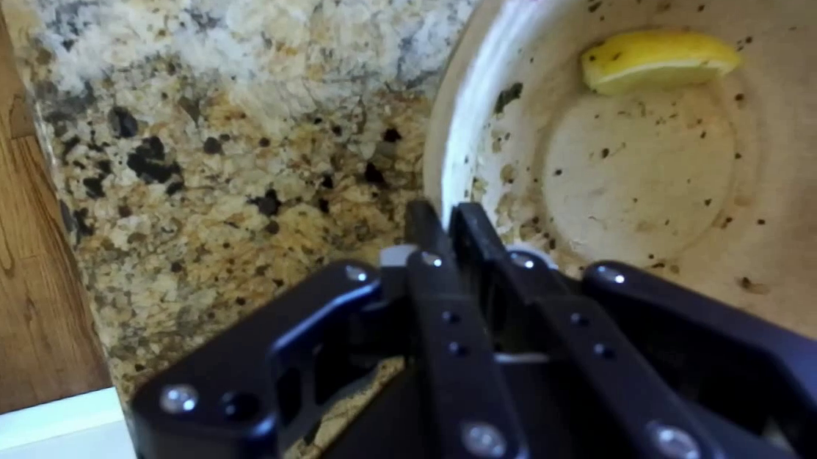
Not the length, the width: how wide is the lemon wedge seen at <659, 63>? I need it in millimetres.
That'd be about 22 mm.
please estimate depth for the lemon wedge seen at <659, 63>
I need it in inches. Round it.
The depth is 8 in.
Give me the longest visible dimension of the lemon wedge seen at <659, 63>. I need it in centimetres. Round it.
around 6 cm
